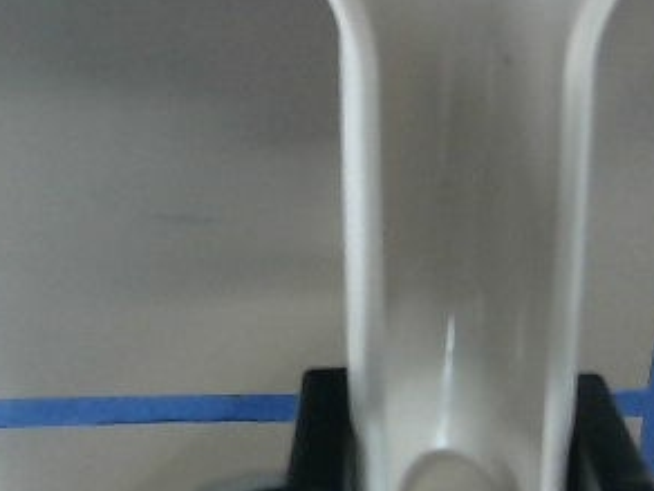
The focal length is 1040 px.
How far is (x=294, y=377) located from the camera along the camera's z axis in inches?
9.48

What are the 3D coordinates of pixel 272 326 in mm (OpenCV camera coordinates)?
(-12, 18, 233)

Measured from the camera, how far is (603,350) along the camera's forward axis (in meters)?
0.23

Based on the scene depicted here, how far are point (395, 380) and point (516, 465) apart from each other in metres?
0.02

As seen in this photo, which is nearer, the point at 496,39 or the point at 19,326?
the point at 496,39

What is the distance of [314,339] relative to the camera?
23.5 centimetres

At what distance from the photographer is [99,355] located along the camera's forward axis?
23.9 centimetres

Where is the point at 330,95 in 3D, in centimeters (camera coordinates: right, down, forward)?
(0.1, -3.0, 20.3)

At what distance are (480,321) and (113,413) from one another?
12.2cm

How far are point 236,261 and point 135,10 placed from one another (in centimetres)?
5.8

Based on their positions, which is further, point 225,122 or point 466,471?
point 225,122

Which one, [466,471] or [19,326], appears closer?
[466,471]

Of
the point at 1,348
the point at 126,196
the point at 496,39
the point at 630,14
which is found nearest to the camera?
the point at 496,39

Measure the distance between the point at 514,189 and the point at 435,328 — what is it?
24 mm

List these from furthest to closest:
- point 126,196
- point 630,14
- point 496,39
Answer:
1. point 126,196
2. point 630,14
3. point 496,39

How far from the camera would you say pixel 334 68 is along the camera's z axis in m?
0.20

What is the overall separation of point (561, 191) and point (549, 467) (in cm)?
3.8

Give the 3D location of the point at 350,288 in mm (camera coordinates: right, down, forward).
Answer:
(3, 6, 148)

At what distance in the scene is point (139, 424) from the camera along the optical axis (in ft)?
0.82

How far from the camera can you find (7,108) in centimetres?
20.5

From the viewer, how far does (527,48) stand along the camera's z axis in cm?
14.6

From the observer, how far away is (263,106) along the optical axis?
204mm
